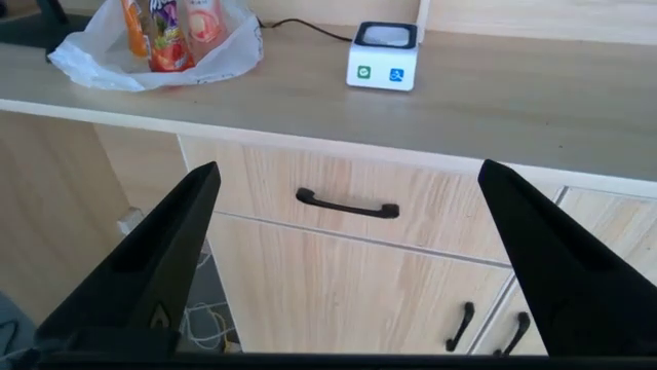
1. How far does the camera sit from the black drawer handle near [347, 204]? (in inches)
The camera is 16.6 in from the black drawer handle near [347, 204].
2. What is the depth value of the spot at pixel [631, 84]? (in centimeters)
The depth is 49.9 cm.
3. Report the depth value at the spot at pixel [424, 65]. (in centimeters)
It's about 54.7 cm away.
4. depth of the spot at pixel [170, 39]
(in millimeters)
The spot at pixel [170, 39] sits about 459 mm away.
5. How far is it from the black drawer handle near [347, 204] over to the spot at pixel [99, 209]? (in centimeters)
The distance is about 117.0 cm.
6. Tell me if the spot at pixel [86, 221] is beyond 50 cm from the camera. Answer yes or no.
yes
